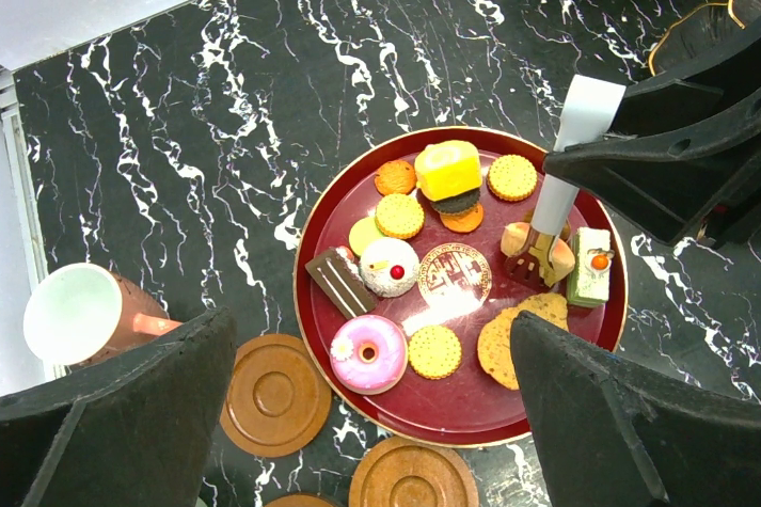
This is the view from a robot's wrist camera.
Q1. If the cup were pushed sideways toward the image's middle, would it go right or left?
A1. Right

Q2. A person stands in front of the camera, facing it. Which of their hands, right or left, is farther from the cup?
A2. Left

